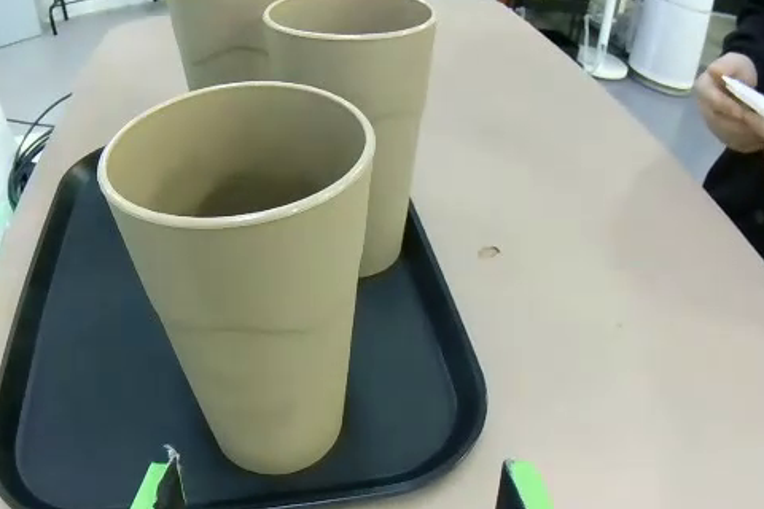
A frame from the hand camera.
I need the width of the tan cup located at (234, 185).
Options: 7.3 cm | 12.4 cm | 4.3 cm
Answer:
7.3 cm
